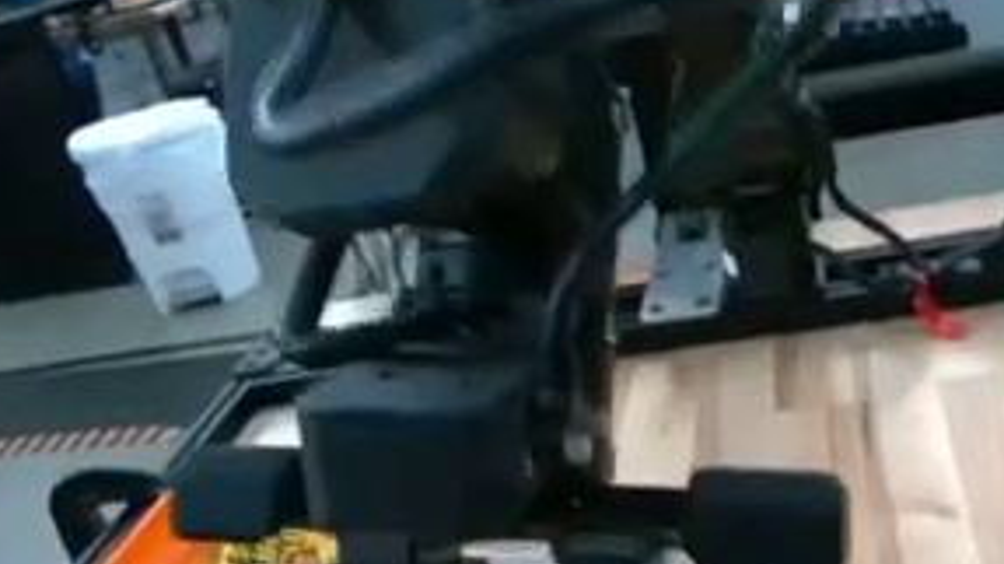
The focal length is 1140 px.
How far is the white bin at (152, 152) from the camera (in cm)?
361.8
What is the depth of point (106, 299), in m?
4.036
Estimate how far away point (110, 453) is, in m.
2.891
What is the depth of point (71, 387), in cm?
338.1
